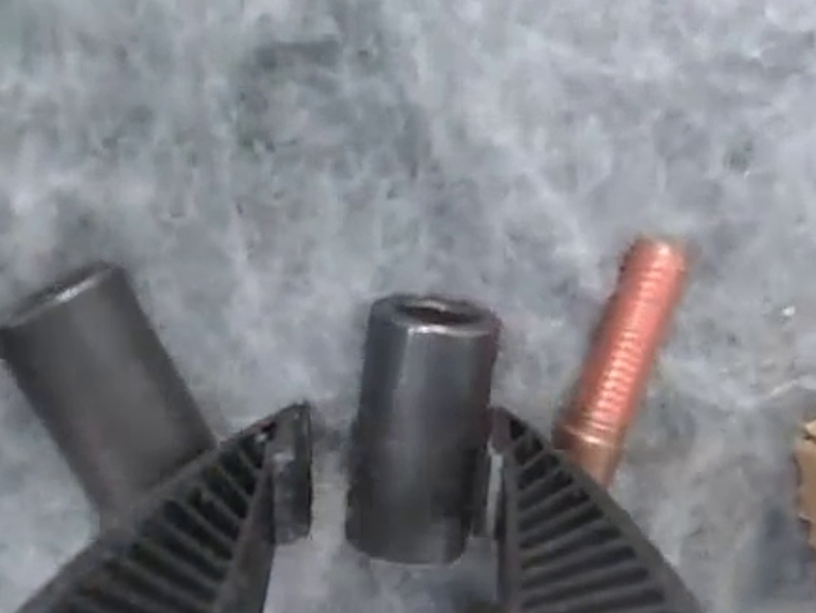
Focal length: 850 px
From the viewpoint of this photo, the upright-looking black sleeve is 12 centimeters away.
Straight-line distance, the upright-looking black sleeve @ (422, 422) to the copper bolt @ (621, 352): 3 centimeters.
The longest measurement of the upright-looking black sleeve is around 4 centimeters.
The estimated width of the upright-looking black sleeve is 2 centimeters.
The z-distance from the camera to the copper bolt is 13 centimeters.
